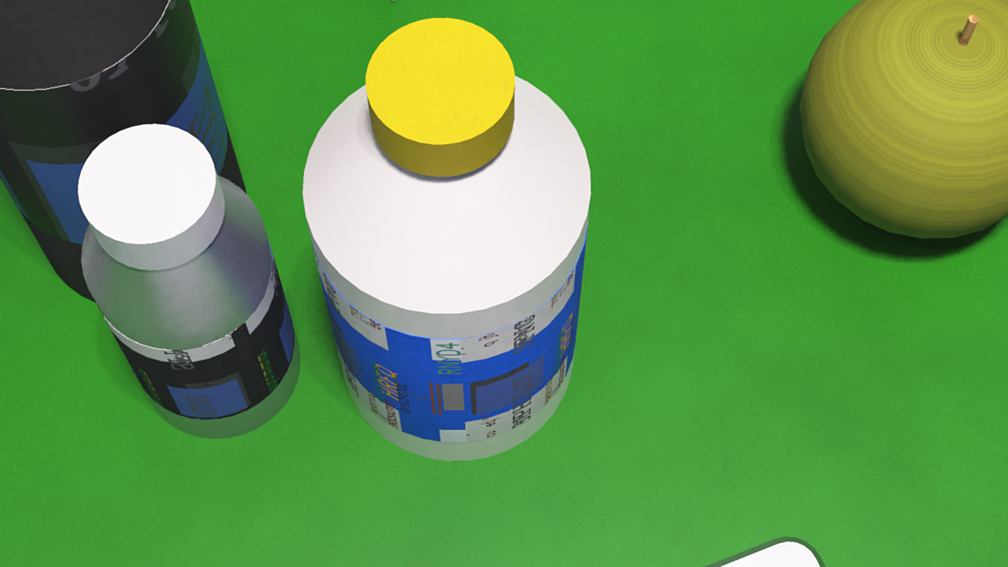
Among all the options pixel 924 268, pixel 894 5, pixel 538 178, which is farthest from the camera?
pixel 924 268

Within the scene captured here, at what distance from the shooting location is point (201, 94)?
0.39 meters

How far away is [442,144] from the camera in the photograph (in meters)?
0.31

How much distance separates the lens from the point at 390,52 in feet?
1.06

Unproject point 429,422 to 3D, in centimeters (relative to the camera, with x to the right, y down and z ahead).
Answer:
(-1.9, 3.5, 40.6)

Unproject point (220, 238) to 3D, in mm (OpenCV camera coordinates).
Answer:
(-64, -10, 362)

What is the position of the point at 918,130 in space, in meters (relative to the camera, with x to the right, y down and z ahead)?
(0.106, -0.039, 0.409)

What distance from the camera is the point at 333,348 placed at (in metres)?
0.45

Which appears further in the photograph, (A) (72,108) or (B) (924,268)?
(B) (924,268)

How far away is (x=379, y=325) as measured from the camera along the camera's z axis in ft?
1.18

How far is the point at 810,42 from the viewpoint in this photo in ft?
1.61

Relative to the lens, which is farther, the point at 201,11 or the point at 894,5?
the point at 201,11

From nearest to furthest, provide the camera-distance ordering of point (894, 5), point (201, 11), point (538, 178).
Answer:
point (538, 178) < point (894, 5) < point (201, 11)

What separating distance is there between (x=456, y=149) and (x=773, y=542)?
0.506 ft

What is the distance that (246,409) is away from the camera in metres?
0.42

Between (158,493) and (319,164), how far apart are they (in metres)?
0.12

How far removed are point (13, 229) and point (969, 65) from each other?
0.884ft

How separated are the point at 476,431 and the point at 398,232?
91 millimetres

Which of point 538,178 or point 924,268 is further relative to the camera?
point 924,268

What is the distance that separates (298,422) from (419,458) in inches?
1.37

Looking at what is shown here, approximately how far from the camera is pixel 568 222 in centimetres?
34.9

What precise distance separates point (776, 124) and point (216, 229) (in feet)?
0.63

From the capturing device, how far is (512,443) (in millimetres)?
430
